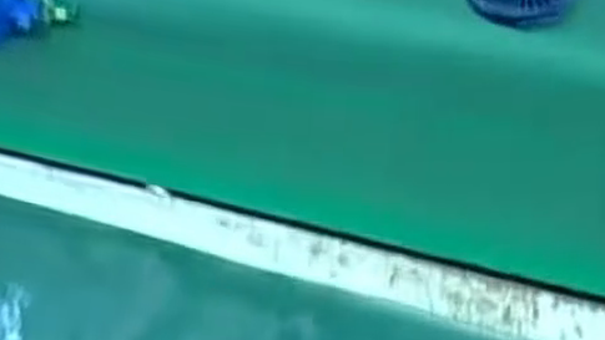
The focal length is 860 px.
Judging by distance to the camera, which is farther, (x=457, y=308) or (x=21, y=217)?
(x=21, y=217)

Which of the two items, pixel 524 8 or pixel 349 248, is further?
pixel 524 8

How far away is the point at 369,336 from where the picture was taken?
47.8cm

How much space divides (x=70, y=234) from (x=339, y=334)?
18.2cm

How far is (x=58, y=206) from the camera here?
21.97 inches

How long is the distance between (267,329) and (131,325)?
3.05 inches

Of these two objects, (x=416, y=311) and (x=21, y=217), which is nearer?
(x=416, y=311)

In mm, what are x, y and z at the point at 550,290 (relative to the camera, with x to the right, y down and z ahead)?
(145, 71, 493)

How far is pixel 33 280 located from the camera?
51.9cm

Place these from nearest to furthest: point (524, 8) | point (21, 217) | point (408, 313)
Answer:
point (408, 313) → point (21, 217) → point (524, 8)

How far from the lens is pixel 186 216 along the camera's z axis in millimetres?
550

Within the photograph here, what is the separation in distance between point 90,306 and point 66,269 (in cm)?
3.1

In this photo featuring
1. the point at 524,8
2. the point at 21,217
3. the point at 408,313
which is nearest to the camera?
the point at 408,313

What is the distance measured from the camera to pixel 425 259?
0.513 meters

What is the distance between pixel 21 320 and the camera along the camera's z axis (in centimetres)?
50.2

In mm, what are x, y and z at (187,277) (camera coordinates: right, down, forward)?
(-68, 64, 520)

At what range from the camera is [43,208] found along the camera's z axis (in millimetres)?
558

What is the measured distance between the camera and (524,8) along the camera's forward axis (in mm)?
666

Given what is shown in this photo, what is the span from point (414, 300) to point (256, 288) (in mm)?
94

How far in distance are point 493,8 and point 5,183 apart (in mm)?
383

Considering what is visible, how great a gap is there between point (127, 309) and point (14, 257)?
0.079 m

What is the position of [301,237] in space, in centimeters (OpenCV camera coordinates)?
(0.0, 4.2, 53.5)

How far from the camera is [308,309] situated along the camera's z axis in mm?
497
